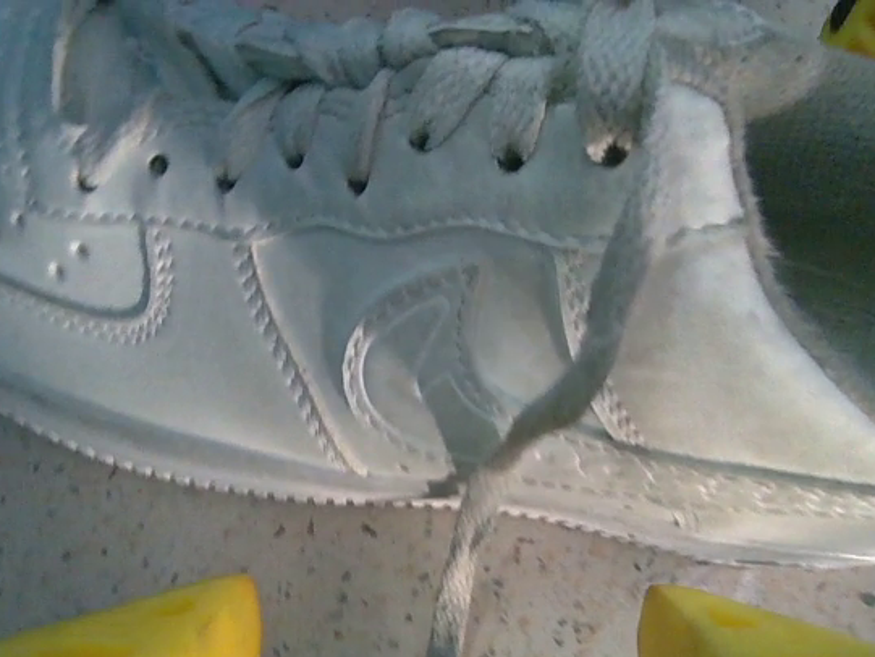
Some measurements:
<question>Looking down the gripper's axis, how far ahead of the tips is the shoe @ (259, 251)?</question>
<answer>About 3.8 centimeters</answer>
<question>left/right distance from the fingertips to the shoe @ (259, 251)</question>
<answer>Left 3.3 centimeters</answer>
